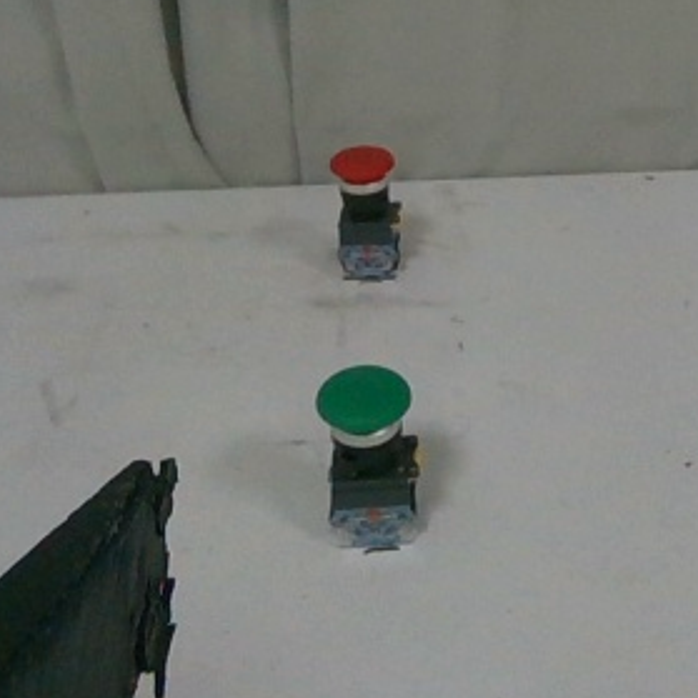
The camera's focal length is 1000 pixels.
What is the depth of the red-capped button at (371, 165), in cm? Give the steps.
Actual size ≈ 3.7 cm
Opposite edges: (331, 165), (394, 165)
Size in the image = 394 − 331 = 63 px
Distance from the camera = focal length × actual size ÷ size in the image = 1000 × 3.7 ÷ 63 = 58.7 cm
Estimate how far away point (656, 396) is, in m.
0.510
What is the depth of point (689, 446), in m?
0.477
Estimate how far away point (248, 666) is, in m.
0.381
